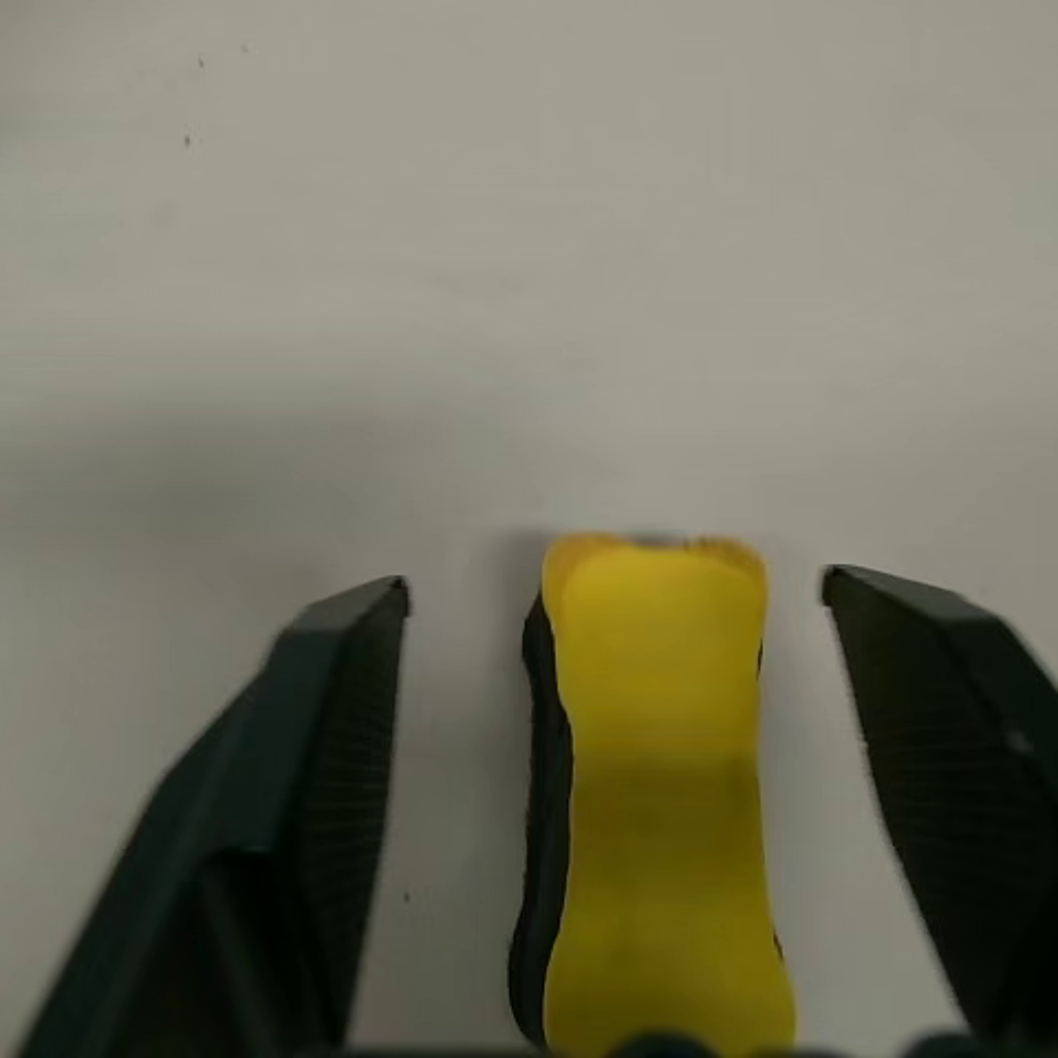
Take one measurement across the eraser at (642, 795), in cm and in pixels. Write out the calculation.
Actual size ≈ 3.5 cm
Edge pixels: (530, 795), (759, 795)
Apparent size = 759 − 530 = 229 px
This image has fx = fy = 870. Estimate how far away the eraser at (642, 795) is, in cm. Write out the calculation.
Distance = focal length × actual size ÷ apparent size = 870 × 3.5 ÷ 229 = 13.3 cm
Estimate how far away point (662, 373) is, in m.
0.165
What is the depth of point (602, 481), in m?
0.157
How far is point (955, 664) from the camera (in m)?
0.074
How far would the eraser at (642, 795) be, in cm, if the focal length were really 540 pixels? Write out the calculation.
Distance = focal length × actual size ÷ apparent size = 540 × 3.5 ÷ 229 = 8.3 cm
